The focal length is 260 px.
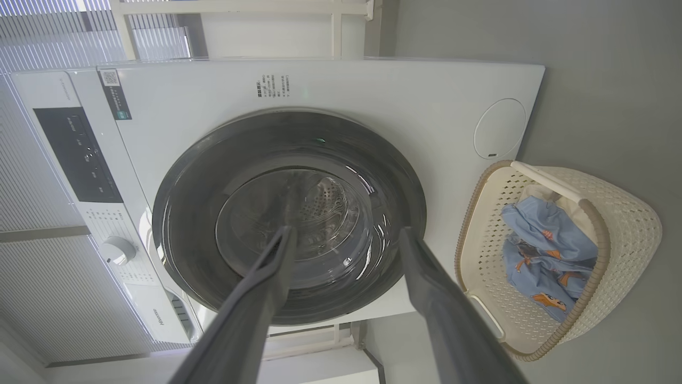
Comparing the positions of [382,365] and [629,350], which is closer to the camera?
[629,350]

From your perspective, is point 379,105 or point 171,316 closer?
point 379,105

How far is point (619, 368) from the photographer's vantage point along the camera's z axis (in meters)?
0.366

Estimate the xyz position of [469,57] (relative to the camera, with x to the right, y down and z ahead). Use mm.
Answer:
(326, -393, 653)

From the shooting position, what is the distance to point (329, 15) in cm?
115.6

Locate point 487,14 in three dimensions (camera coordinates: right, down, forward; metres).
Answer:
(0.338, -0.456, 0.583)

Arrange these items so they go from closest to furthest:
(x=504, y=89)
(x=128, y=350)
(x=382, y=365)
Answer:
1. (x=504, y=89)
2. (x=382, y=365)
3. (x=128, y=350)

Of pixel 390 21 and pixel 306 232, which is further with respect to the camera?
pixel 390 21

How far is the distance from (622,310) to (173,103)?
2.348 feet

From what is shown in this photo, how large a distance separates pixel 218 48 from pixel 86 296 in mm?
1976

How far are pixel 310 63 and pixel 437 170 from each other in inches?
11.44

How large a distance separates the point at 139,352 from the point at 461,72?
3008 millimetres

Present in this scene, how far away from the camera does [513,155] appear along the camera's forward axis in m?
0.515

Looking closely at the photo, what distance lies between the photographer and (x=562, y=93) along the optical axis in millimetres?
432

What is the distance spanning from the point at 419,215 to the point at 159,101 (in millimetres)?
452

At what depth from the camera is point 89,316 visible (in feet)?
6.293

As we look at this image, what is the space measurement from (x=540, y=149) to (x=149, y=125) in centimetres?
66.7

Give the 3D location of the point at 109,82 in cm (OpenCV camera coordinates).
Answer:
(-31.3, -17.7, 34.3)

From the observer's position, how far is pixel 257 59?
0.365 m

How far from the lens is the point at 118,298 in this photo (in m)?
1.880

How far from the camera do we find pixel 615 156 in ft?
1.190

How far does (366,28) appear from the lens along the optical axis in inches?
46.83

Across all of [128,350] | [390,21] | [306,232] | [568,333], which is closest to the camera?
[568,333]
